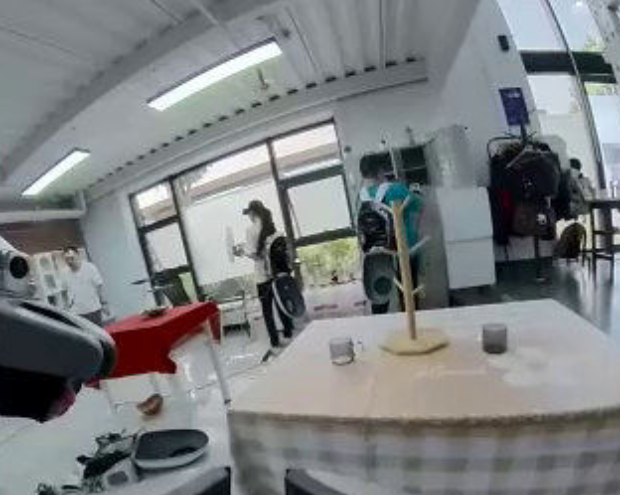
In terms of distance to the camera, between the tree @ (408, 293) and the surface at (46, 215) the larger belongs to the surface at (46, 215).
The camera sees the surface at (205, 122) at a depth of 3.87 metres.
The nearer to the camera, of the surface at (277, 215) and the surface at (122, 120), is the surface at (122, 120).
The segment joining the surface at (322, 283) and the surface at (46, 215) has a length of 4.39 metres.
